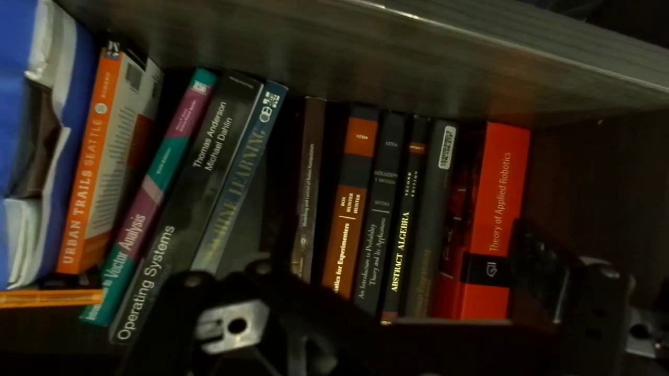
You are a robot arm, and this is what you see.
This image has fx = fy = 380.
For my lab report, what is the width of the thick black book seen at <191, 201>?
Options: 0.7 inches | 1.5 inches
1.5 inches

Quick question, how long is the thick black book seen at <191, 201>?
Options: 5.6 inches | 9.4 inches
9.4 inches

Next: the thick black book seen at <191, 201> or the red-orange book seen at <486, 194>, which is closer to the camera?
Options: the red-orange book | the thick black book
the thick black book

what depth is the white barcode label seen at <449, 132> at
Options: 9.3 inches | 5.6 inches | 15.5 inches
15.5 inches

